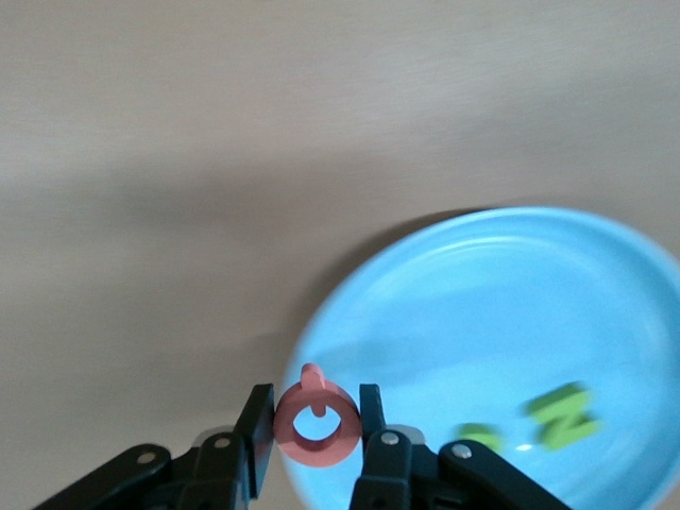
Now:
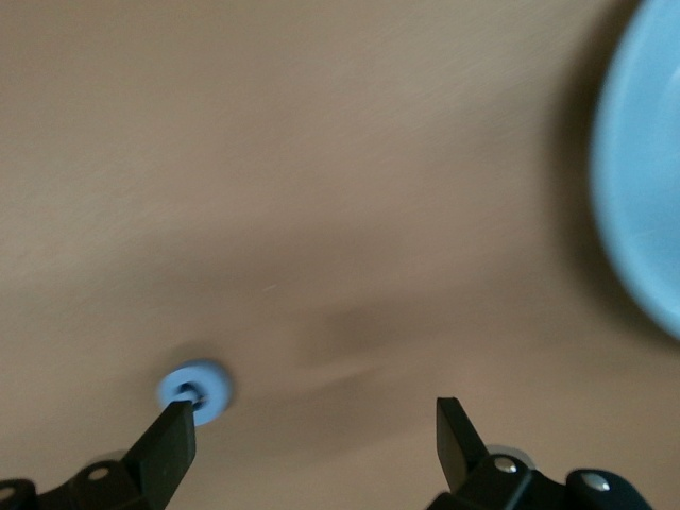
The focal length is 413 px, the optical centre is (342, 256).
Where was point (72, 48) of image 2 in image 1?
out of view
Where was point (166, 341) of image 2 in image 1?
out of view
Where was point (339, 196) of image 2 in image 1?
[82, 379]
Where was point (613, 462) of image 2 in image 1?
out of view
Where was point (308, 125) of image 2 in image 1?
[54, 318]
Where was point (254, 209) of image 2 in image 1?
out of view
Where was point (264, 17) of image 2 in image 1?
[11, 217]
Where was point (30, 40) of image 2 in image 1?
out of view
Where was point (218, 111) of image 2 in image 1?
out of view
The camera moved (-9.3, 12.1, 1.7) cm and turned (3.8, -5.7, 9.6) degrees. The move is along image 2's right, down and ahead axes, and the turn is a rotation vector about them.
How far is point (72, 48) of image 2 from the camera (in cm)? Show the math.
Match in image 1: out of view, so can't triangulate
Depth by eye ≈ 17.7 cm
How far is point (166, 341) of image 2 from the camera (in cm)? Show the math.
Match in image 1: out of view, so can't triangulate
Depth by eye ≈ 20.3 cm
